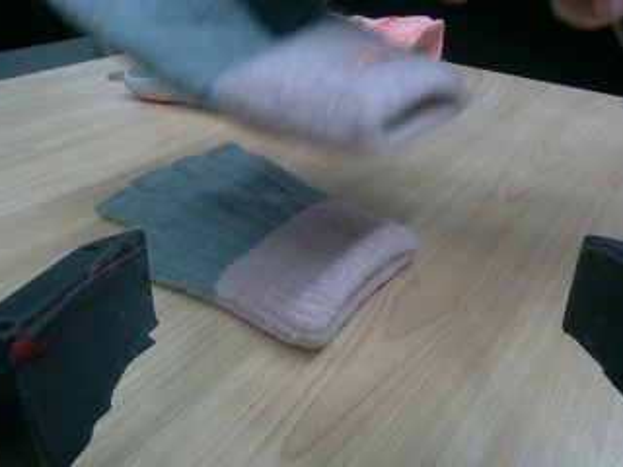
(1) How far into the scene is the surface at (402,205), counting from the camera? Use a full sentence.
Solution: The camera is separated from the surface at (402,205) by 23.8 centimeters.
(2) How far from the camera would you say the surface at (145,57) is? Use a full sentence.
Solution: The picture puts the surface at (145,57) at a depth of 13.2 centimeters.
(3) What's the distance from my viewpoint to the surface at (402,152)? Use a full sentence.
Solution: The range from the camera to the surface at (402,152) is 29.0 centimeters.
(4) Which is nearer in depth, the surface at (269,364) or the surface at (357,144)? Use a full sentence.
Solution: Comparing the surface at (269,364) with the surface at (357,144), the nearer to the camera is the surface at (357,144).
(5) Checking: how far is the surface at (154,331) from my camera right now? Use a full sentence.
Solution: The distance between the lens and the surface at (154,331) is 16.6 centimeters.
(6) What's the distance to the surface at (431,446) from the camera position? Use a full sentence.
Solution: The depth of the surface at (431,446) is 12.9 centimeters.
